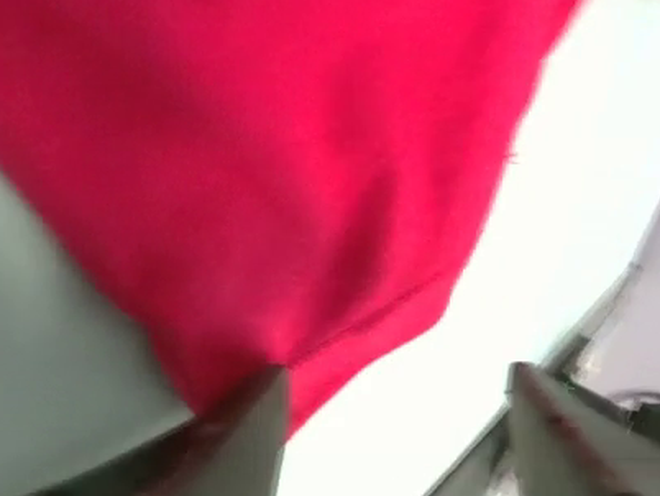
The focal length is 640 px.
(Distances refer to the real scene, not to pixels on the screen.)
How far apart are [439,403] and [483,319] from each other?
0.147ft

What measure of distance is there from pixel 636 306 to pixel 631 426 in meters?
0.32

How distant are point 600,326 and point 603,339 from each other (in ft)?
0.23

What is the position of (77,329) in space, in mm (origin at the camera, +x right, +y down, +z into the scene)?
(-40, 13, 105)

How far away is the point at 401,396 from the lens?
24.7 cm

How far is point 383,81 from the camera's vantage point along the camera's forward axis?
12.2cm

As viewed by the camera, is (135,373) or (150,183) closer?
(150,183)

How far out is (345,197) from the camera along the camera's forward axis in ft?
0.43

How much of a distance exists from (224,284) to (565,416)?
2.54 inches

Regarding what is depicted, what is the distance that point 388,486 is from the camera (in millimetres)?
286

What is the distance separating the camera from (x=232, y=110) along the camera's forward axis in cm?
10.0

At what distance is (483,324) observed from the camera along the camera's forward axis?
0.985 feet

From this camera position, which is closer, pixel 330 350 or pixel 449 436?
pixel 330 350

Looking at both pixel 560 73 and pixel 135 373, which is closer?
pixel 135 373

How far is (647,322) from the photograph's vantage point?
30.53 inches

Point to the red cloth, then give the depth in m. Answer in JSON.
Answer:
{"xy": [252, 115], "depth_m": 0.103}

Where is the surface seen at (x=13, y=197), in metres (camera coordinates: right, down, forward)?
(-0.040, -0.006, 0.088)

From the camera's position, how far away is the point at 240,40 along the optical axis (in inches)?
3.74
